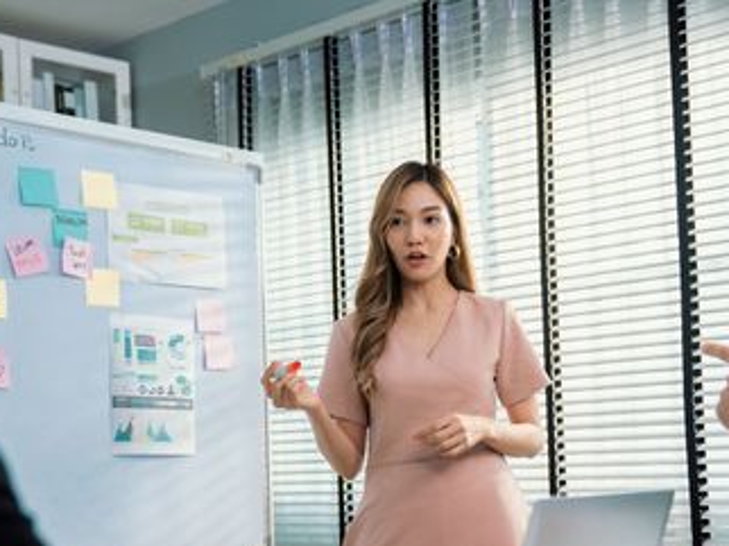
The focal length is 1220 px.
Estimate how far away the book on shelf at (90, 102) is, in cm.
489.5
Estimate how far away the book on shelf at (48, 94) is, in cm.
472.7
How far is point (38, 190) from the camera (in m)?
2.87
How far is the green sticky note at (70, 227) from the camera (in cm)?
292.6
